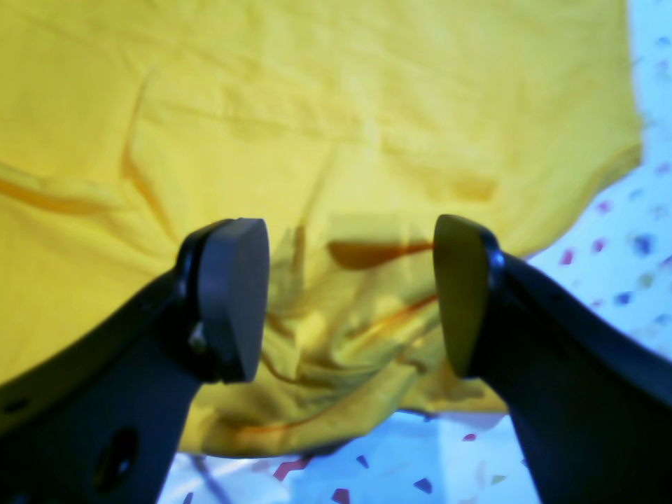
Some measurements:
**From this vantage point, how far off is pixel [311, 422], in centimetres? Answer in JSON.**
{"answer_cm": 19.2}

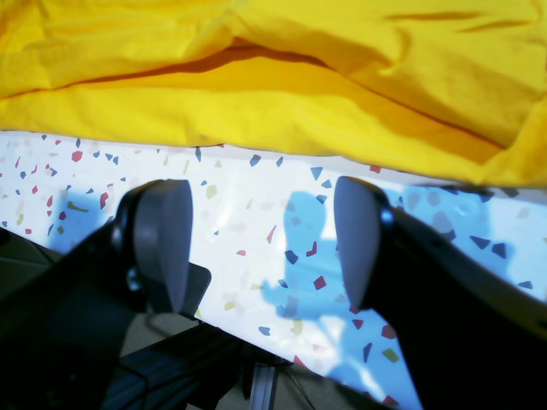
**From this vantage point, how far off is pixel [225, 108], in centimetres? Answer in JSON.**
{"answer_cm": 25.5}

